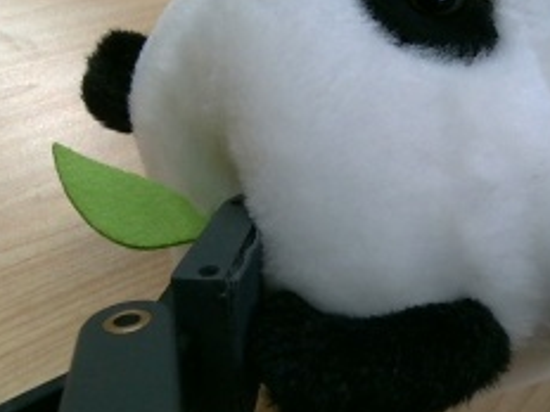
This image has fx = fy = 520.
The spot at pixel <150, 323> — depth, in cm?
Its depth is about 7.1 cm.
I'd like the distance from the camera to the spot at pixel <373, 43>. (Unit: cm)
It's roughly 8.9 cm from the lens.
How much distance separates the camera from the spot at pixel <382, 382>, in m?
I'd say 0.086 m.
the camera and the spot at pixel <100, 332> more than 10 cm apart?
no
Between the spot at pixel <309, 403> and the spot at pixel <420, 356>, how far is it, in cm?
Just about 2.1 cm.
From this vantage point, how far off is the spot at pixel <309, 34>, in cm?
Maybe 9.2 cm.
